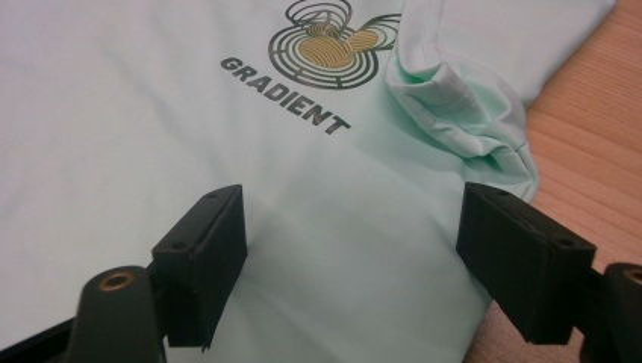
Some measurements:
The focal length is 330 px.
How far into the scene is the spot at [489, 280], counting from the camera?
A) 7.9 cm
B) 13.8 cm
A)
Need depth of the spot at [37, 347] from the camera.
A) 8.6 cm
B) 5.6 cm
B)
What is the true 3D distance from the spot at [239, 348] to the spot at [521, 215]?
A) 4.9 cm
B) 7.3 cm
B)
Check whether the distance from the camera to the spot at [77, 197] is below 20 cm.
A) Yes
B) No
A)
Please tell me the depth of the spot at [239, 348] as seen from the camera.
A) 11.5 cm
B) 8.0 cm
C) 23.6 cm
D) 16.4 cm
B)
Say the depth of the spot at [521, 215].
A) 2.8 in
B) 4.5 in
A)
